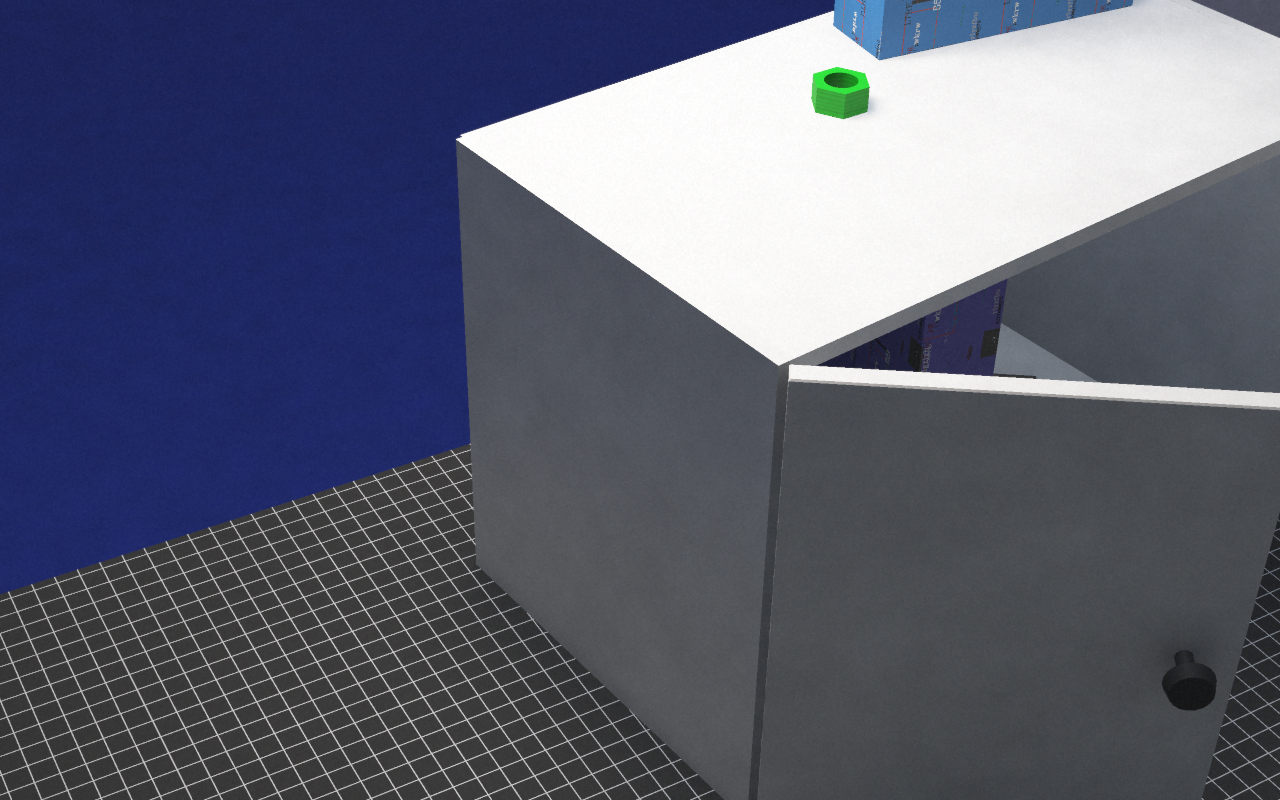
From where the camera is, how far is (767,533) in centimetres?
99.8

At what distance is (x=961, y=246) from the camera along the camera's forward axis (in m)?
1.03

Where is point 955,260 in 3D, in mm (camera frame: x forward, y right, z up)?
(1018, 169, 75)

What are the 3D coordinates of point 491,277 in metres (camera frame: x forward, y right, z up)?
(1.144, -0.089, 0.074)

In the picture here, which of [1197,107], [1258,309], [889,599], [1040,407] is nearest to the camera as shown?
[1040,407]

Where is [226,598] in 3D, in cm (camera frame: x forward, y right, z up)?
(128.0, -27.8, -13.4)

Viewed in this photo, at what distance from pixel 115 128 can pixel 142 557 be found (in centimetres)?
260.6

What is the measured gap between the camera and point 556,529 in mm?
1194

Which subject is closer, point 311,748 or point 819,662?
point 819,662

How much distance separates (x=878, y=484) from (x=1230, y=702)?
0.39m

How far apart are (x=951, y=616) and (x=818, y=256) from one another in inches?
8.03

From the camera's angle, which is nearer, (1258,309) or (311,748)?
(311,748)

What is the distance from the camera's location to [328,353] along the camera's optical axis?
10.250 ft

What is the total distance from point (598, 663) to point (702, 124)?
1.139 ft

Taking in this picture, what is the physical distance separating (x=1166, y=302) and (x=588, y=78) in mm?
2669

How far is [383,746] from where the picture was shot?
1.17 metres

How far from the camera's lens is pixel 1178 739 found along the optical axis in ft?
3.43

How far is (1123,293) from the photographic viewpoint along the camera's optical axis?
4.677 ft

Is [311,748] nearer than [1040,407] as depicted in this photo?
No

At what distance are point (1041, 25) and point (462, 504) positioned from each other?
519 millimetres

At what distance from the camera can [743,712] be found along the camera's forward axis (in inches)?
42.73

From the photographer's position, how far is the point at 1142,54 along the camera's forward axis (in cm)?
122.5

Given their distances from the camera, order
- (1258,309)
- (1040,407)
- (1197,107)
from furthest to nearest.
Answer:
(1258,309), (1197,107), (1040,407)
